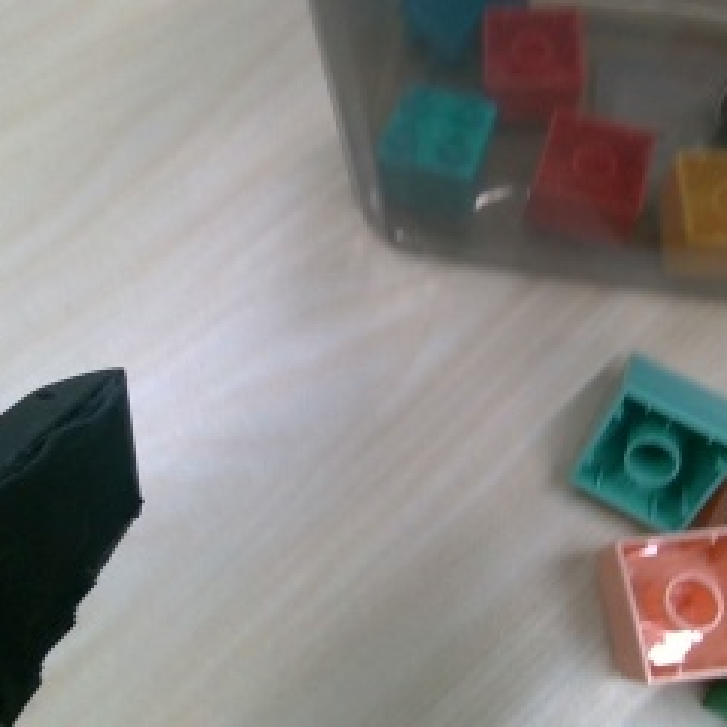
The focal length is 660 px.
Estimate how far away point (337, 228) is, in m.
0.223
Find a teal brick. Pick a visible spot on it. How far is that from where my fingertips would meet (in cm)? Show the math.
Where the fingertips would meet: at (434, 407), depth ~ 11.4 cm
Teal brick: at (658, 458), depth ~ 17.5 cm
Ahead = object depth - fingertip depth = 17.5 - 11.4 = 6.1 cm
Right of the fingertips ~ 6.5 cm
Down from the fingertips ~ 1.8 cm
Total distance = sqrt(ahead**2 + right**2 + down**2) = sqrt(6.1**2 + 6.5**2 + 1.8**2) = 9.1 cm
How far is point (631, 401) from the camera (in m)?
0.177
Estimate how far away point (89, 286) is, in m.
0.218
